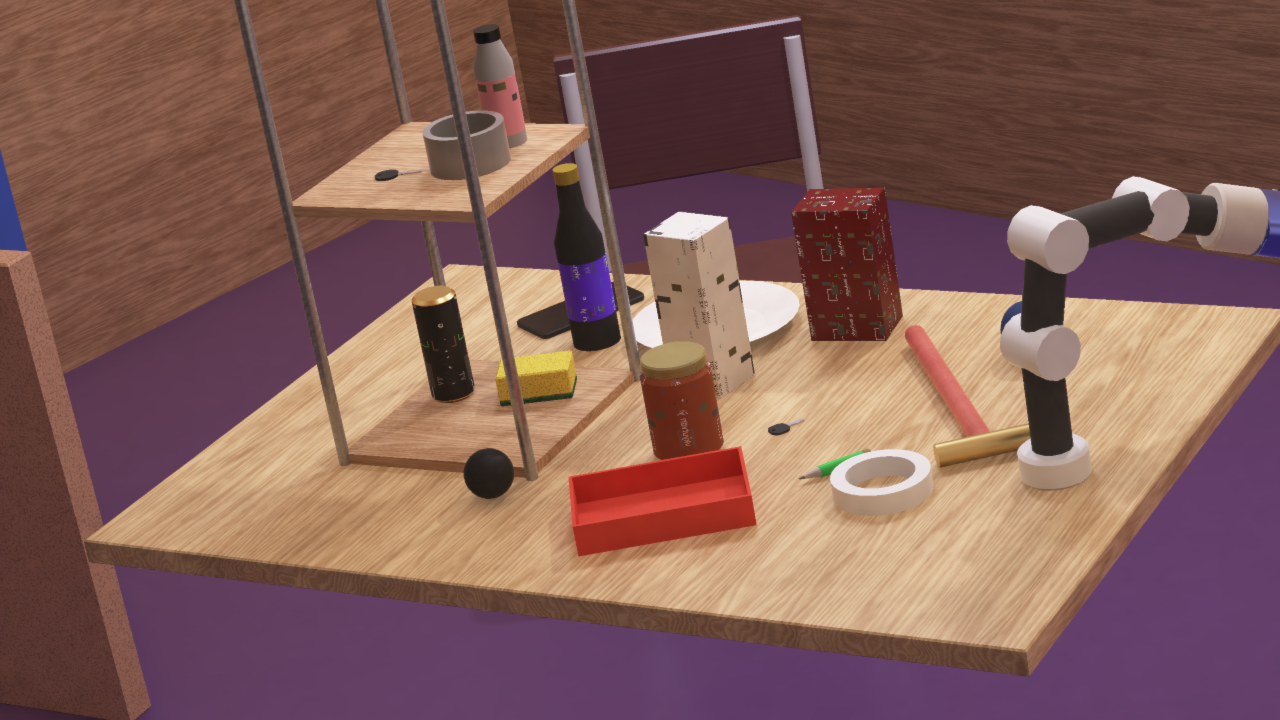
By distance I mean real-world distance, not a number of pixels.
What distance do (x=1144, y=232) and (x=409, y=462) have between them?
0.88m

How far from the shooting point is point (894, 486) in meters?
3.21

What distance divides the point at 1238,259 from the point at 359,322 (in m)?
1.84

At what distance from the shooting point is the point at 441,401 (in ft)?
11.91

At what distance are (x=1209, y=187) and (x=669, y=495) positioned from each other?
67.9 centimetres

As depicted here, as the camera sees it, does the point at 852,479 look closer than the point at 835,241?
Yes

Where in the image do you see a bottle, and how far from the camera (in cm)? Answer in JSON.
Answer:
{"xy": [583, 267], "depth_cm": 369.5}

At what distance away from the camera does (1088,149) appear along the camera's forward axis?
6144 mm

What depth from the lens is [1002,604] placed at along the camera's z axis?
2989 mm

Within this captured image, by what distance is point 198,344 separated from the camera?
649.1cm

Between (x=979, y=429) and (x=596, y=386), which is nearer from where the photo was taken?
(x=979, y=429)

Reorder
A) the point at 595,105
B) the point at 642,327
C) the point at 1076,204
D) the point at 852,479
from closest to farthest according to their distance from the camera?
the point at 852,479, the point at 642,327, the point at 595,105, the point at 1076,204

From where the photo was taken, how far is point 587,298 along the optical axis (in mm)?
3711

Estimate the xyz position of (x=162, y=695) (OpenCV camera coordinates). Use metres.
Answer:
(-0.797, 0.560, 5.067)

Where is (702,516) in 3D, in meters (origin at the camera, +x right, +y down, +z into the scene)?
(0.066, 0.166, 3.227)

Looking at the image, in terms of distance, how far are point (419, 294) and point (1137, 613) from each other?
5.383 feet

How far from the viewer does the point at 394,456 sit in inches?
138.54

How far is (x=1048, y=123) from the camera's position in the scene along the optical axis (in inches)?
243.72
